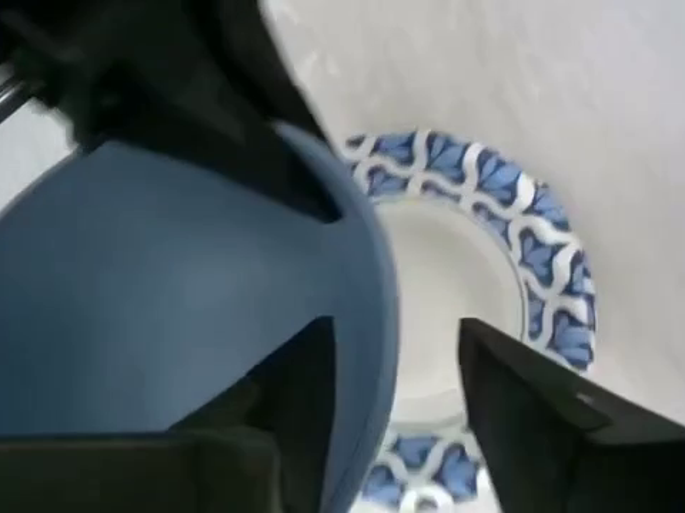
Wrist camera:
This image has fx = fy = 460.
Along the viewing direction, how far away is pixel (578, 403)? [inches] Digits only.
2.5
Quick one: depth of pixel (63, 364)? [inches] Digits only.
5.4
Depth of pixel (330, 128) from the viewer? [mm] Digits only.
311
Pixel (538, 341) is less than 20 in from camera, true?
yep
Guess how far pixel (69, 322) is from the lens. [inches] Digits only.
5.6
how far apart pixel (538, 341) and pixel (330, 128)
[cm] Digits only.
19.0
